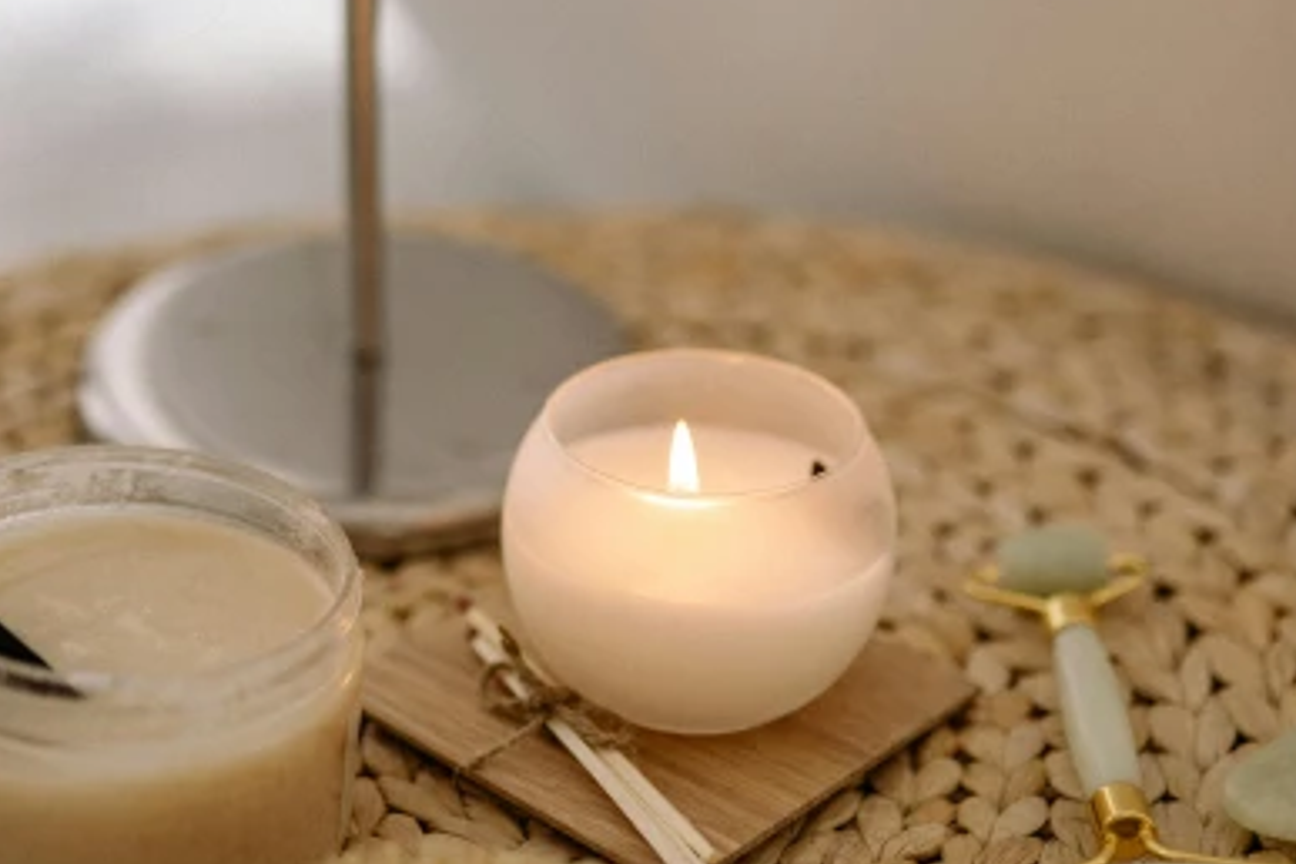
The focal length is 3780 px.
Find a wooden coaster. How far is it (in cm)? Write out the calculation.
Pixel: (674, 765)
Edge pixels: (373, 718), (942, 718)
Size in pixels = 942 − 373 = 569 px
Physical size ≈ 10.8 cm
Depth = focal length × physical size / size in pixels = 3780 × 10.8 / 569 = 71.7 cm
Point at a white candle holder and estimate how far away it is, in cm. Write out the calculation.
Pixel: (701, 554)
Edge pixels: (507, 564), (892, 510)
Size in pixels = √((892 − 507)² + (564 − 510)²) = 389 px
Physical size ≈ 7.2 cm
Depth = focal length × physical size / size in pixels = 3780 × 7.2 / 389 = 70.0 cm
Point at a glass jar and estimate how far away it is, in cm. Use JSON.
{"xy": [112, 745], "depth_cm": 64.4}
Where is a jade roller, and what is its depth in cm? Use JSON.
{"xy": [1130, 862], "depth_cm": 69.2}
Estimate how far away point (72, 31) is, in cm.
107.0
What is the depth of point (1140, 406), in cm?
86.1
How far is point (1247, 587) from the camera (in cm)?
78.3
